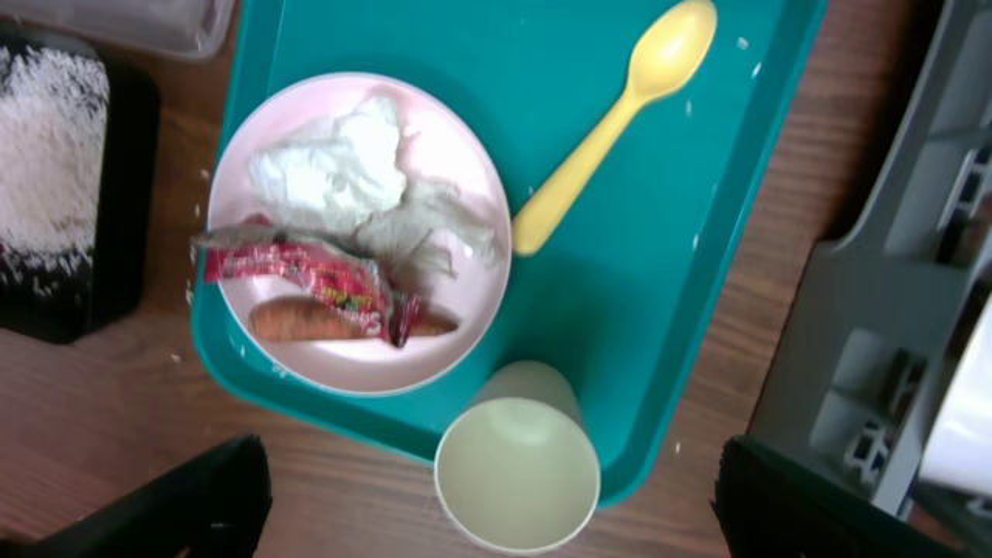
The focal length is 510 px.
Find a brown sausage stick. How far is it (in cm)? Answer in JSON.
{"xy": [303, 323], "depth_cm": 29.7}
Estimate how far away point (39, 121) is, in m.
0.332
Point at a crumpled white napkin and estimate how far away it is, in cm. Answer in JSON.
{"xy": [343, 163], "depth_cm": 26.9}
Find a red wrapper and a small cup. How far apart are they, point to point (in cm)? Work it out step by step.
Red wrapper: at (303, 272), depth ≈ 27.4 cm
Small cup: at (516, 464), depth ≈ 25.1 cm
Offset across the image ≈ 15.0 cm
Depth offset = 27.4 − 25.1 = 2.3 cm
Total distance = √(offset across the image² + depth offset²) = √(15.0² + 2.3²) = 15.2 cm
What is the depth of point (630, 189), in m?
0.282
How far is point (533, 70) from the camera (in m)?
0.280
